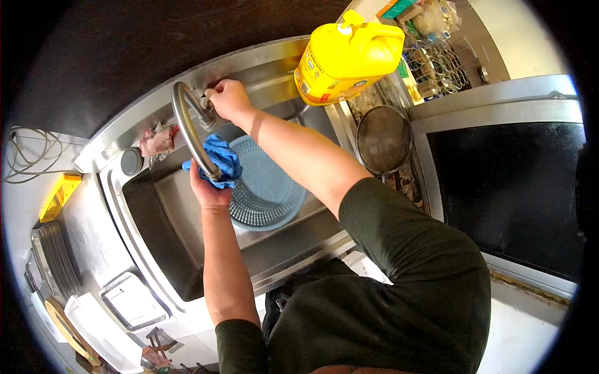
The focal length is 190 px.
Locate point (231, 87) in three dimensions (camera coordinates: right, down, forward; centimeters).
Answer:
(-13.5, -20.5, 32.4)

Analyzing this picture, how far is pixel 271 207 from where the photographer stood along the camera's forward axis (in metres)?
0.747

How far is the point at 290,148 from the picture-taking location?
0.306 m

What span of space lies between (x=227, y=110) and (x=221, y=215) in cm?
20.6

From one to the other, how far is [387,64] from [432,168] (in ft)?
1.286

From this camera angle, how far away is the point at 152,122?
0.359 metres

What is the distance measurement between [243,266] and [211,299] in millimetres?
92

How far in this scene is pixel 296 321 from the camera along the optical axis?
0.286 m

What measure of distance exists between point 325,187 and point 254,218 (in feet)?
1.477

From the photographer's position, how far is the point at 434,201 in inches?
22.43

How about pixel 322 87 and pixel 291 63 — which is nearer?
pixel 322 87

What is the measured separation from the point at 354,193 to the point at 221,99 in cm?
30.2

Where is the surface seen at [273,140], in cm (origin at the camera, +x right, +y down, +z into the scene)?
(-4.5, -8.6, 31.6)

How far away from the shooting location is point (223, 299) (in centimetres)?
27.4

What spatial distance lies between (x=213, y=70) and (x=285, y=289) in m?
0.614

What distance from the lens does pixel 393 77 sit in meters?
0.515

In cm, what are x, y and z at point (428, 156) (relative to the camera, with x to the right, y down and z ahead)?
(42.2, -11.6, 52.0)

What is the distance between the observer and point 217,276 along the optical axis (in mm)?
294

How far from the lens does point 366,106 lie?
0.541 m
